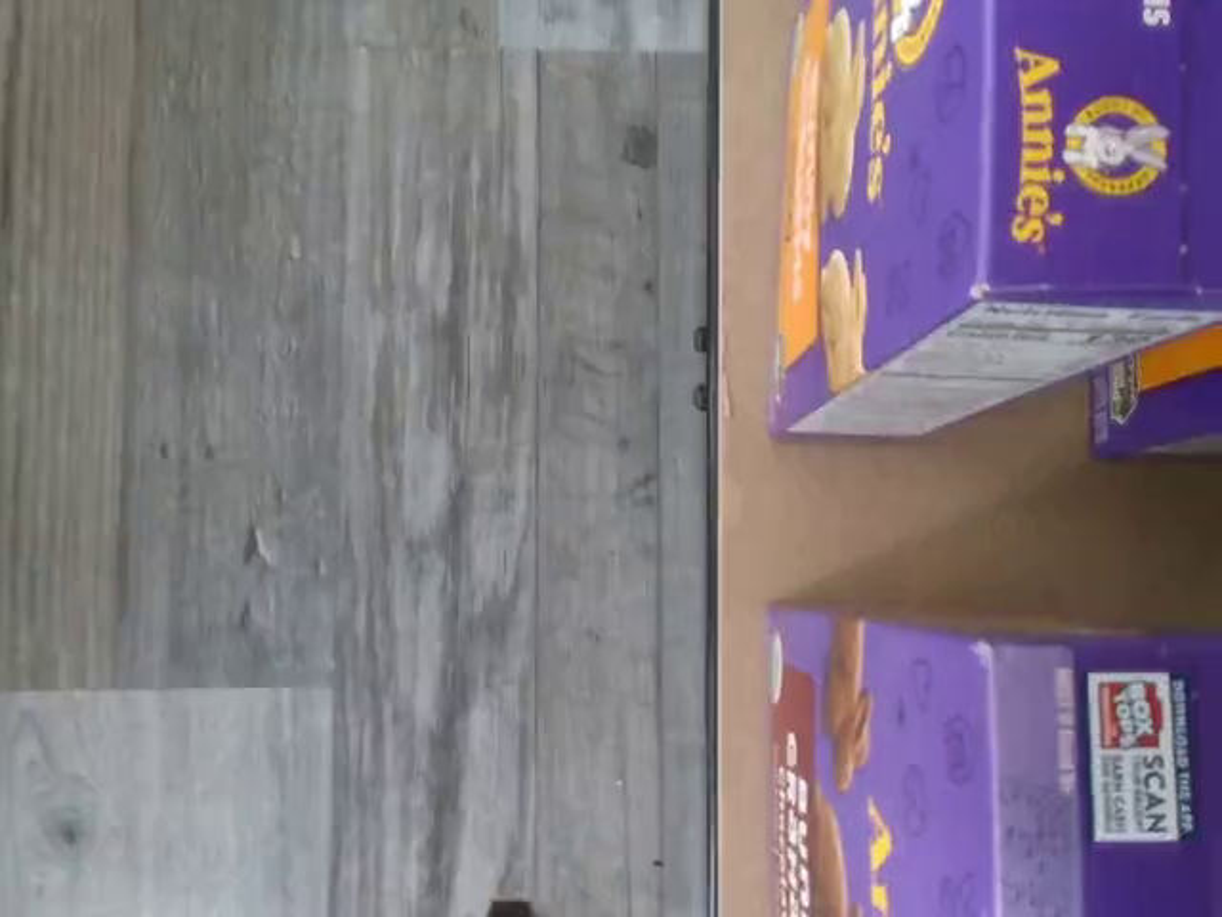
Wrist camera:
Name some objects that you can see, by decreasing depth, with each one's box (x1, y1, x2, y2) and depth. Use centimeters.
purple snack box: [1090, 325, 1222, 458], 33.0 cm
purple snack box: [769, 608, 1222, 917], 20.3 cm
purple snack box: [769, 0, 1222, 436], 18.2 cm

